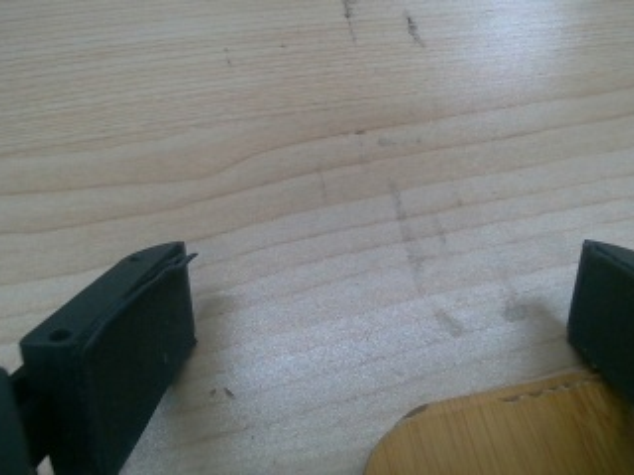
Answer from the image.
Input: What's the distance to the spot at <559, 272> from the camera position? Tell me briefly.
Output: I'd estimate 104 millimeters.
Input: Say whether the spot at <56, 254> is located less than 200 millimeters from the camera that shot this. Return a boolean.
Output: True
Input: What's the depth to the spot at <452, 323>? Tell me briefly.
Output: Approximately 99 millimeters.
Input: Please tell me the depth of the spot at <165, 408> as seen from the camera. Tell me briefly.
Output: 93 millimeters from the camera.
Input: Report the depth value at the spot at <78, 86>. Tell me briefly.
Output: It's roughly 140 millimeters from the lens.
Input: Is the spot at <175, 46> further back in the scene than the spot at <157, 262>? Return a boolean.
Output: True
